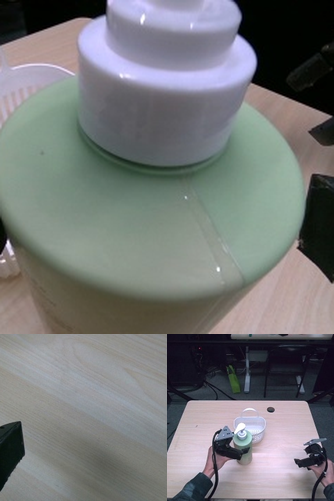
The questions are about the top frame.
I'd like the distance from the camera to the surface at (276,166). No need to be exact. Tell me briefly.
Depth: 3 inches.
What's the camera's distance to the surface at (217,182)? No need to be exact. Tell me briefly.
3 inches, roughly.
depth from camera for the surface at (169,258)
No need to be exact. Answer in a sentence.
Its depth is about 2 inches.
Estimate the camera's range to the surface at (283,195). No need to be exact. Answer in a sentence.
I'd say 3 inches.
